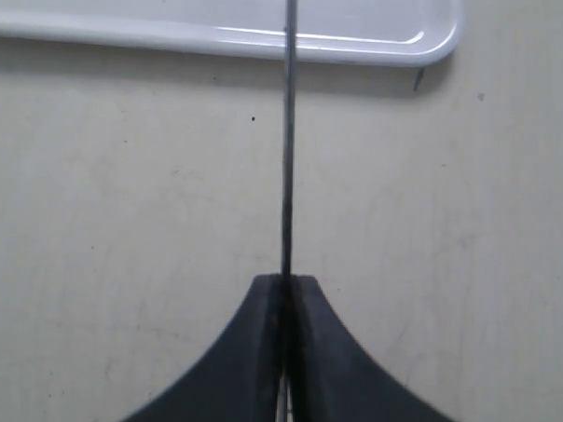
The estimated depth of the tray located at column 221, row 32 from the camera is 21.7 cm.
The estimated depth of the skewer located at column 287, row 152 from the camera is 20.6 cm.
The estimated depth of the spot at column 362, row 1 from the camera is 23.2 cm.
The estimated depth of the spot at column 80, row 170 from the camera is 19.5 cm.
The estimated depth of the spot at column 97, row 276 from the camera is 18.4 cm.
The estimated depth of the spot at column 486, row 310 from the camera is 19.7 cm.
